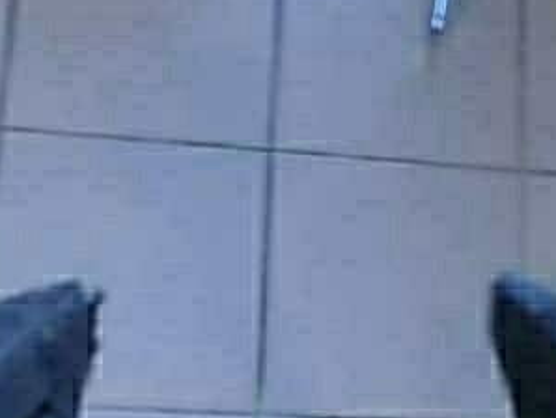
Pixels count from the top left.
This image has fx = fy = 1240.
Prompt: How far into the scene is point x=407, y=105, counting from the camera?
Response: 1.39 metres.

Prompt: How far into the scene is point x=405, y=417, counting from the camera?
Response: 1.31 metres.

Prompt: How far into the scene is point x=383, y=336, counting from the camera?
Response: 1.32 metres.

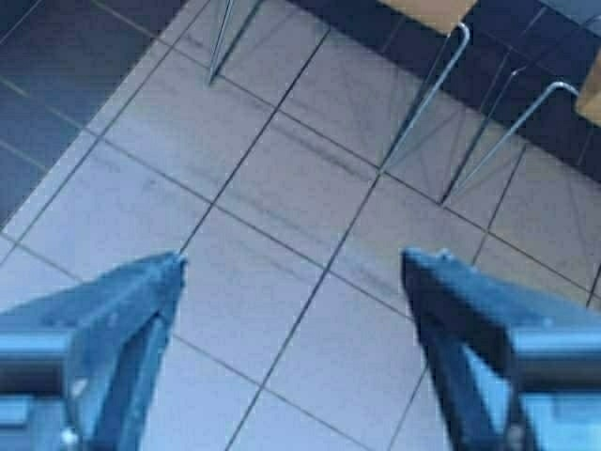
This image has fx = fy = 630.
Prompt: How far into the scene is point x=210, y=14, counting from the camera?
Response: 1.45 metres.

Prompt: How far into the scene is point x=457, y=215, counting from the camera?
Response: 1.41 metres.

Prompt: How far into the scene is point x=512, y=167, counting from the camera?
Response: 1.46 metres.

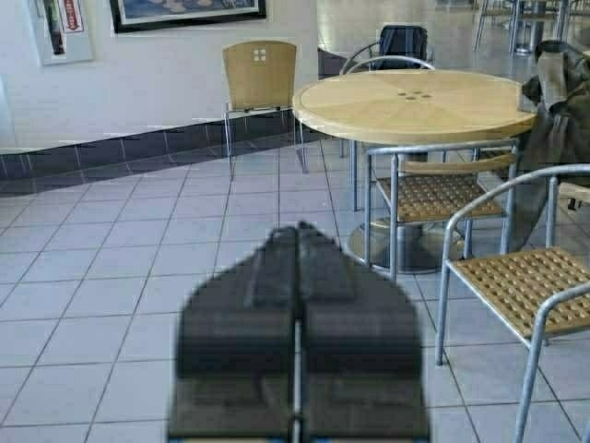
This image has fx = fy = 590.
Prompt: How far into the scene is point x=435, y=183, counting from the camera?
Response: 2.20 metres.

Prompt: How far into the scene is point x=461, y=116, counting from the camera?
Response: 2.03 metres.

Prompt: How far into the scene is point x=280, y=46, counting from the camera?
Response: 2.99 metres.

